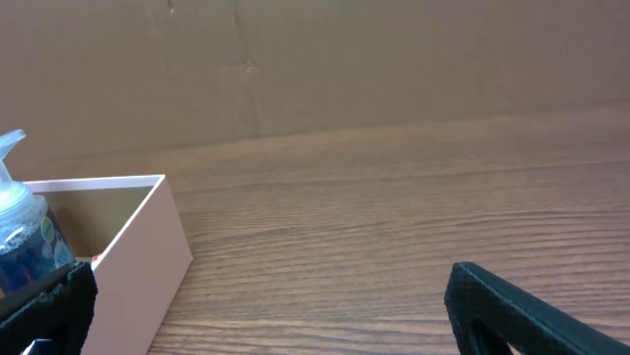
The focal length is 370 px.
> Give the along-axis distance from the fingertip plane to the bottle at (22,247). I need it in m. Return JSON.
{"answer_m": 0.167}
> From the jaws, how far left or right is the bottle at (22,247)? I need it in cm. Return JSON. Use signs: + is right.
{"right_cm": -20.1}
